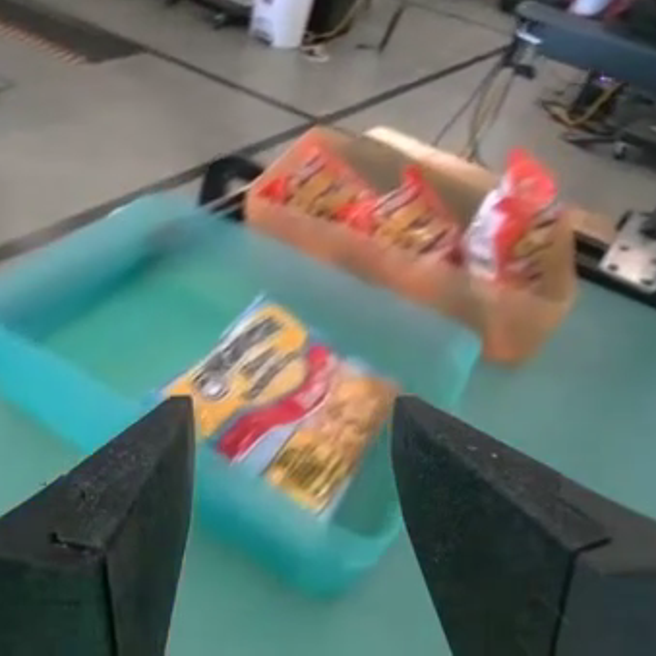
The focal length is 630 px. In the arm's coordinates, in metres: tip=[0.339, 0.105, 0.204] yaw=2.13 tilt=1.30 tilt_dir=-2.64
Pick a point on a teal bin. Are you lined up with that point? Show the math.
Teal bin: at (97, 357)
Where the gripper would land, going straight down: below the image
Offset right in the image ≈ -0.067 m
Offset up in the image ≈ 0.241 m
Image right, in the arm's axes = (cos(yaw), sin(yaw)) = (cos(2.13), sin(2.13)) = (-0.531, 0.848)
Image up, in the arm's axes = (-sin(yaw), cos(yaw)) = (-0.848, -0.531)
Move = offset right × image right + offset up × image up = -0.067 × (-0.531, 0.848) + 0.241 × (-0.848, -0.531) = (-0.169, -0.185) m
New position = tip + move = (0.339, 0.105) + (-0.169, -0.185) = (0.170, -0.080) m
Distance to move = √((-0.169)² + (-0.185)²) = 0.251 m
Lined up (within 0.02 m)? 0.251 ≥ 0.02, so no
